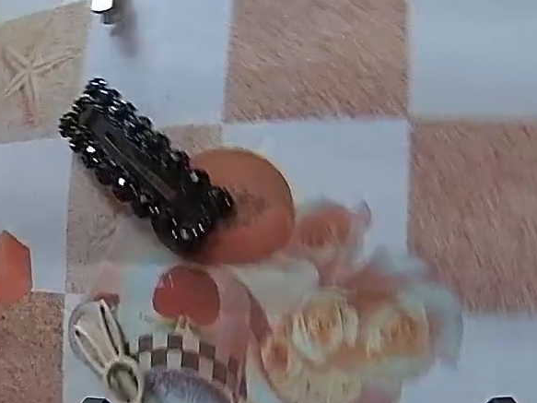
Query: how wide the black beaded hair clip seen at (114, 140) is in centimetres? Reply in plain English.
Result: Width-wise, the black beaded hair clip seen at (114, 140) comes in at 2.9 cm.
